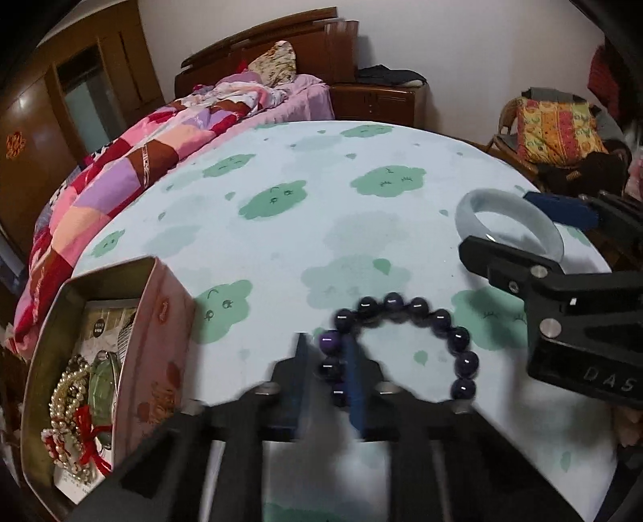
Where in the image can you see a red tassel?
(91, 450)

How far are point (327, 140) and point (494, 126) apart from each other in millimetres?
1732

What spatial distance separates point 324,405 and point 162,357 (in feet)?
0.308

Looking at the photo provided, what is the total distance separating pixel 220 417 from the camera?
0.067m

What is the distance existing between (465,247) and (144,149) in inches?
41.89

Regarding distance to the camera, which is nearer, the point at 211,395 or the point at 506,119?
the point at 211,395

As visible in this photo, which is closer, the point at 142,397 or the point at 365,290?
the point at 142,397

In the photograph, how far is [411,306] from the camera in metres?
0.132

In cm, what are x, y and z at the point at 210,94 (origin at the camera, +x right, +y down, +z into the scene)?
(-69.7, -112.3, 108.9)

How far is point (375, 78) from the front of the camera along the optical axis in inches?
44.97

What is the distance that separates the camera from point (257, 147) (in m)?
0.296

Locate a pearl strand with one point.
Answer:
(68, 386)

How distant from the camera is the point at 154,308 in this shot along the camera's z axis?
116mm

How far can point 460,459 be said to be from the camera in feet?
0.149

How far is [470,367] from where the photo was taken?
10.2 centimetres

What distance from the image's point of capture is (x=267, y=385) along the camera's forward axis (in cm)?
8.1

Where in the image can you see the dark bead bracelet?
[414,341]

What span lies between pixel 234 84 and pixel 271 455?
160.3cm

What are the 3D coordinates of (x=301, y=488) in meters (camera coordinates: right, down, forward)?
(-0.011, 0.100, 0.084)

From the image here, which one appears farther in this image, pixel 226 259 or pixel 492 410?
pixel 226 259

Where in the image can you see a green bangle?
(103, 374)

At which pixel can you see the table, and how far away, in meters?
[281,225], 0.196 meters

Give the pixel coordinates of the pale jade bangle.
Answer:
[510,225]
